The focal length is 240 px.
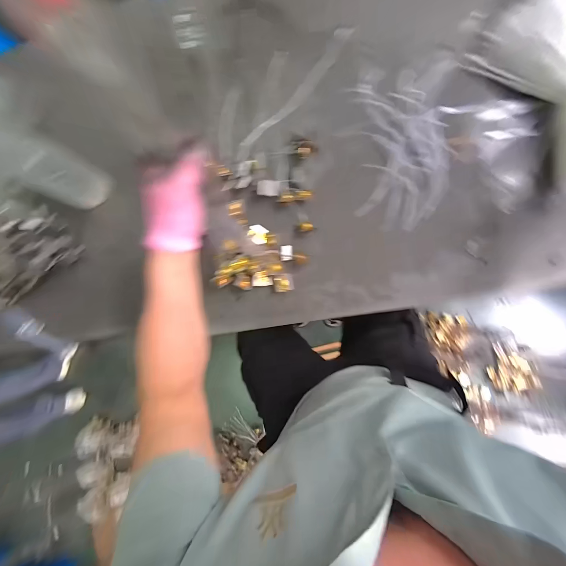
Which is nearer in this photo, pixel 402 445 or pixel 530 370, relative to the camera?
pixel 402 445

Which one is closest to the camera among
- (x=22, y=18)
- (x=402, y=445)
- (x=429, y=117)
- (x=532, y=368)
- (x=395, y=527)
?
(x=395, y=527)

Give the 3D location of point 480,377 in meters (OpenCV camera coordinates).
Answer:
(0.872, 0.417, 1.073)

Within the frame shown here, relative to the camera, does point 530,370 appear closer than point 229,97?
No

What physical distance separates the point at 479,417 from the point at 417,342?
0.887 m

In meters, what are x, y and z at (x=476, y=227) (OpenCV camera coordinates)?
(0.376, -0.107, 0.473)

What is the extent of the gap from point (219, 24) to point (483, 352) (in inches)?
59.72

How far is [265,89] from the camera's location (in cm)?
60.2

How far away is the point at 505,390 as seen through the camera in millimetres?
1044

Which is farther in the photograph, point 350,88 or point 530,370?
point 530,370

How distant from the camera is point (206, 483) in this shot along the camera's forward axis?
0.248 meters

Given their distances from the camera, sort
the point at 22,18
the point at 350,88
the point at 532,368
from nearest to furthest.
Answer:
the point at 350,88 → the point at 532,368 → the point at 22,18

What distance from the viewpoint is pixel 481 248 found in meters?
0.473

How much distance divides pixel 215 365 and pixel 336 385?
3.264 feet

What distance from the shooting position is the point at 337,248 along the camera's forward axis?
0.538 m

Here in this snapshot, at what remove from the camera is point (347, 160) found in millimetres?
530

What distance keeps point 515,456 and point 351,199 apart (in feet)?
1.523

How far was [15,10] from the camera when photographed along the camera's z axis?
121.4 centimetres

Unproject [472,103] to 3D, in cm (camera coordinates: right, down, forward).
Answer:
(42.7, -40.4, 54.7)

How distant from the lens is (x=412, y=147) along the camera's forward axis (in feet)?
1.680

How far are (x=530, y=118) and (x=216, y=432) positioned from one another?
1543 mm

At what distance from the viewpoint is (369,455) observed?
0.231 m

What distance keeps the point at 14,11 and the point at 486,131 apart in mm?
2164
